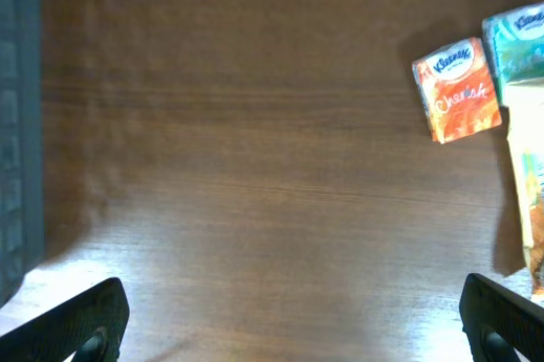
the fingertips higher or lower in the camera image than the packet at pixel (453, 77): Lower
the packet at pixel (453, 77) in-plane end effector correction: Right 12.9 cm, then up 2.1 cm
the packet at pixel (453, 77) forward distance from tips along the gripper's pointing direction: 21.5 cm
